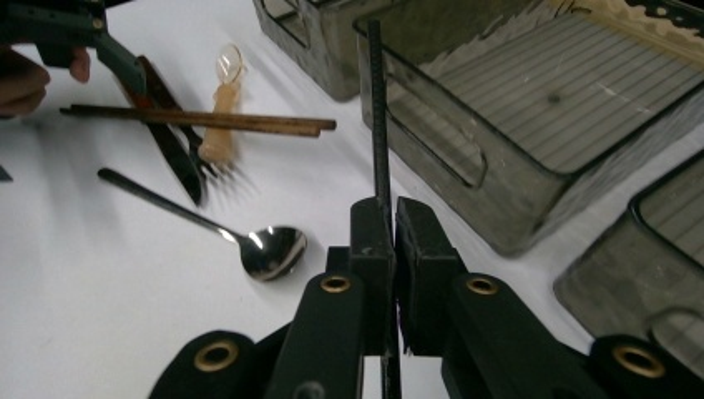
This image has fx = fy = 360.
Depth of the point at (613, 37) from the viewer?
31.0 centimeters
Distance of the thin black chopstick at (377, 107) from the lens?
13.4 centimeters
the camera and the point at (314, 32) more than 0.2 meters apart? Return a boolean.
true
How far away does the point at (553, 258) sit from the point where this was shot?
20.0 centimeters
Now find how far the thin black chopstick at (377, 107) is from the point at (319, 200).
11.4 centimeters
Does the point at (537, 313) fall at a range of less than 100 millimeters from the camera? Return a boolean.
false
